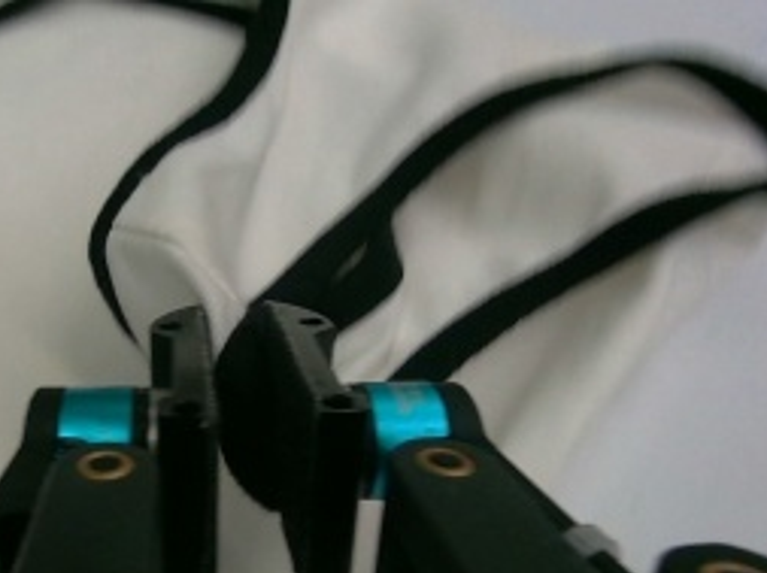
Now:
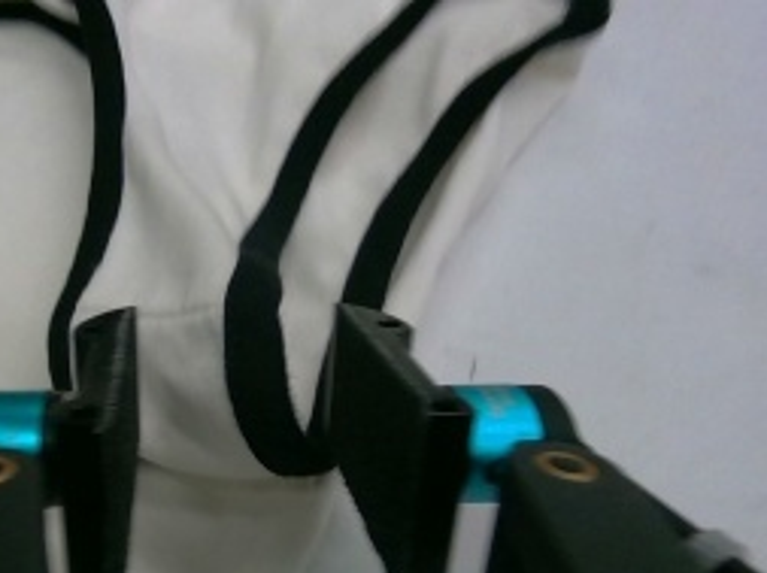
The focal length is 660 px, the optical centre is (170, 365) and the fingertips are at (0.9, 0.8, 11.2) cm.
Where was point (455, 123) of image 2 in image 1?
[616, 244]
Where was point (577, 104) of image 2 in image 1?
[750, 280]
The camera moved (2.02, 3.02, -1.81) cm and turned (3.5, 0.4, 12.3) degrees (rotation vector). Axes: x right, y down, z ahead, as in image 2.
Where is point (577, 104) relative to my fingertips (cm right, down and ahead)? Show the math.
Match in image 1: (750, 280)
Lens distortion: small
With the camera's turn undone = (750, 280) rotated by (-3.5, -0.4, -12.3) degrees = (709, 202)
Parallax in x = 709 - 577 = 132 px
Pixels from centre = 709 - 170 = 539 px
Depth = (focal length * move right - pixels from centre * move ahead) / parallax = (660 * 2.02 - 539 * (-1.81)) / 132 = (1333.2 - (-975.59)) / 132 = 2308.79 / 132 = 17.5 cm
Right of the camera = (x - centre x) * depth / focal length = (577 - 170) * 17.5 / 660 = 10.8 cm
Down from the camera = (y - centre y) * depth / focal length = (104 - 365) * 17.5 / 660 = -6.9 cm
Offset = (right, down, depth) - fingertips = (10.8, -6.9, 17.5) - (0.9, 0.8, 11.2) = (9.9, -7.7, 6.3) cm
Is that point where the fingertips would close? no
